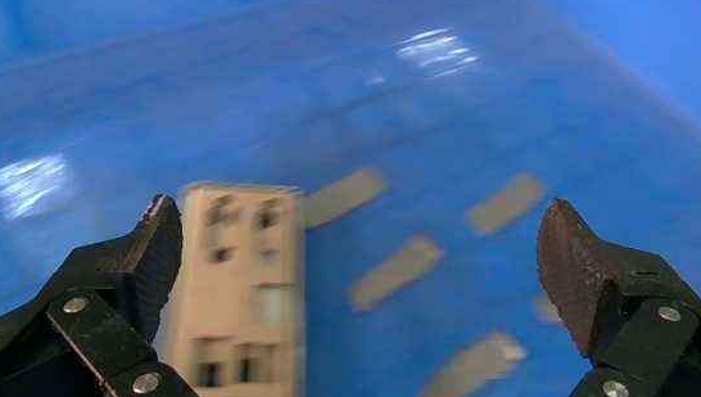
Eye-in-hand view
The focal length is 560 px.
Distance (the plate at <243, 294>, the spot at pixel <54, 258>) (cm): 8.0
the plate at <243, 294> z-depth (cm): 19.4
distance from camera to the spot at pixel <357, 94> (cm): 29.0
